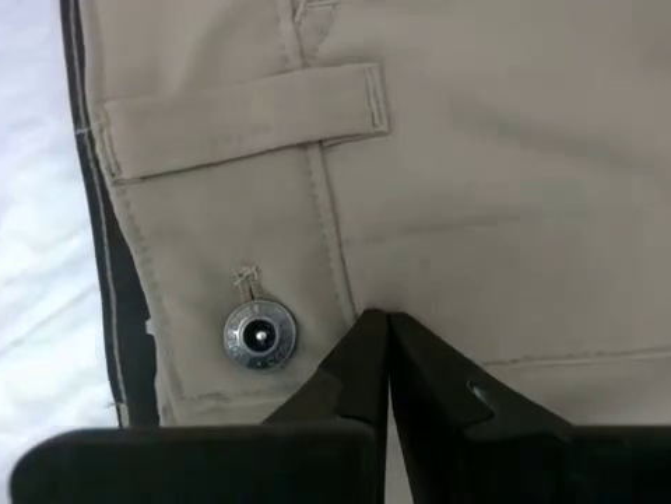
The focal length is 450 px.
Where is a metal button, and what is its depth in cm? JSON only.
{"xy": [262, 329], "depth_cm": 11.4}
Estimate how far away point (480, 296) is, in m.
0.118
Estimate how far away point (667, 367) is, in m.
0.118
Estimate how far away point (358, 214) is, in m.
0.116
